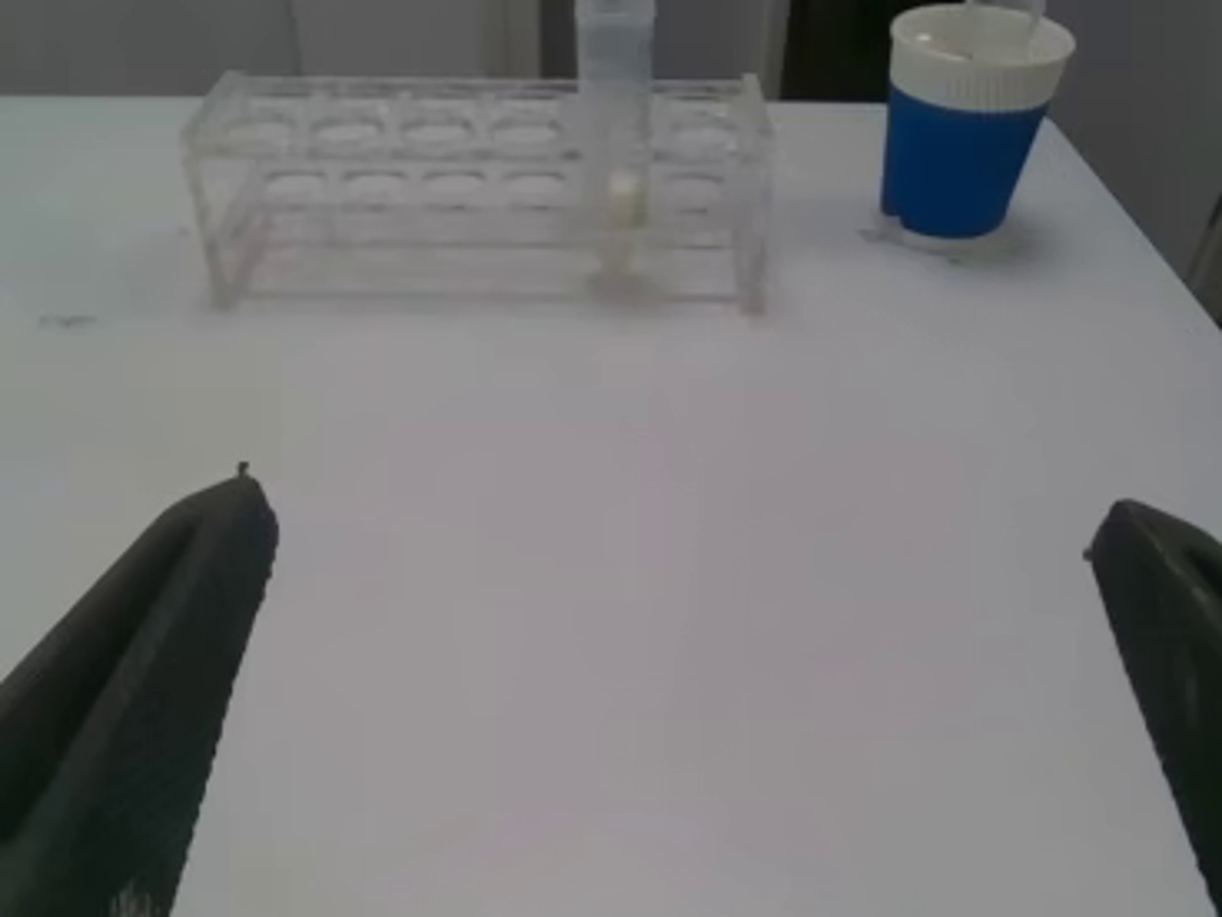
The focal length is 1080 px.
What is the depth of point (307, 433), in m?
0.405
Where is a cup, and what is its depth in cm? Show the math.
Pixel: (981, 58)
Edge pixels: (889, 122), (1034, 131)
Span in pixels = sqrt((1034 - 889)^2 + (131 - 122)^2) = 145 px
Real span ≈ 6.3 cm
Distance from the camera = focal length * real span / span in pixels = 1080 * 6.3 / 145 = 46.9 cm
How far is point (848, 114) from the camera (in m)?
0.632
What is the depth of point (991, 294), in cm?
48.0
